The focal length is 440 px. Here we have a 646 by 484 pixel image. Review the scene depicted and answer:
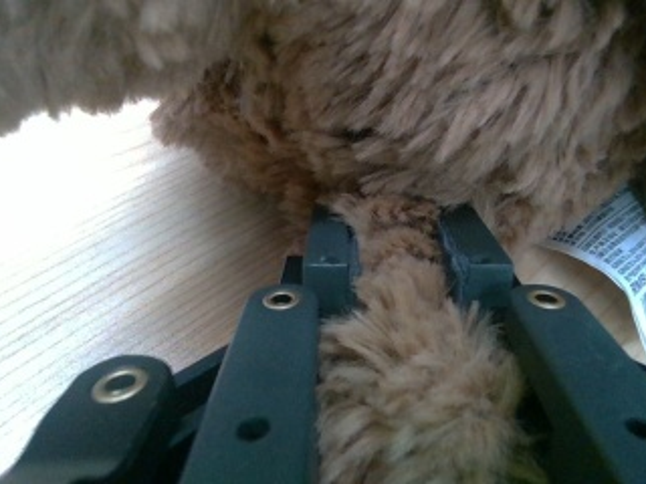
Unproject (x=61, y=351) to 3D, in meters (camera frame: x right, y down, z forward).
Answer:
(-0.067, 0.028, 0.118)

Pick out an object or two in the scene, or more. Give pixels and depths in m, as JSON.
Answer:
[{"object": "brown furry limb", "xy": [408, 341], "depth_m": 0.071}, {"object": "white printed label", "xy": [630, 265], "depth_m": 0.103}]

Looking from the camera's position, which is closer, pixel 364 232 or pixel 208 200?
pixel 364 232

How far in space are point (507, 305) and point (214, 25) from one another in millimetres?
68

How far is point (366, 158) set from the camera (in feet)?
0.285

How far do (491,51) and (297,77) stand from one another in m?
0.040

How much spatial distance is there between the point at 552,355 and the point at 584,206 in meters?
0.051

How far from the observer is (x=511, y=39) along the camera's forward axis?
7.9 centimetres

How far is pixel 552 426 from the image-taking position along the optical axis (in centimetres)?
5.9

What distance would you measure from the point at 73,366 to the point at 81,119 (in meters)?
0.083

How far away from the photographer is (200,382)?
0.071 m

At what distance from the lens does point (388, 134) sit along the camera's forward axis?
3.59 inches

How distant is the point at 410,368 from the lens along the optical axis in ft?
0.221

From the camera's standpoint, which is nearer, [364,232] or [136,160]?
[364,232]

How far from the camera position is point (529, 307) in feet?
0.225

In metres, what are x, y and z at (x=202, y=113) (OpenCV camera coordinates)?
(-0.026, -0.029, 0.100)

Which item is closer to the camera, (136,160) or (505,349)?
(505,349)

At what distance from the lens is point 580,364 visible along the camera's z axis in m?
0.056
